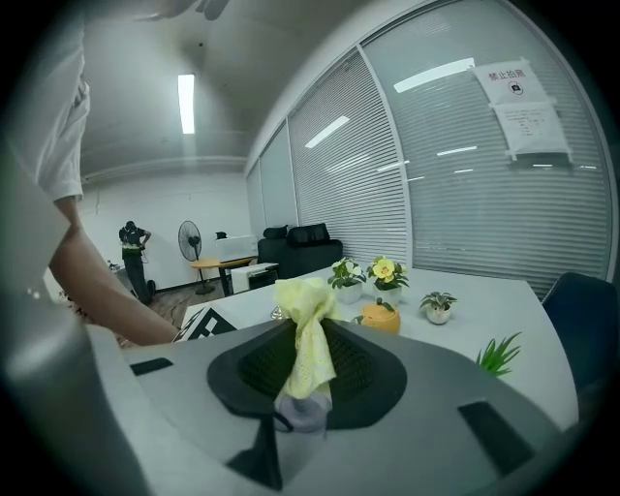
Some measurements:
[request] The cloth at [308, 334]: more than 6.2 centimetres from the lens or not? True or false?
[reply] True.
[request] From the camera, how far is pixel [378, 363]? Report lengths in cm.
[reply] 5.2 centimetres.
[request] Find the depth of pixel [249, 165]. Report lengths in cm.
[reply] 291.2 centimetres.
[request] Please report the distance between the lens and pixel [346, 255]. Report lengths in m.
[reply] 1.102 metres.
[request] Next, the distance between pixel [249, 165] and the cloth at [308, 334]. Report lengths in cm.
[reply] 362.7 centimetres.
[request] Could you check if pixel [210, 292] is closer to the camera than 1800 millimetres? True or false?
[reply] False.
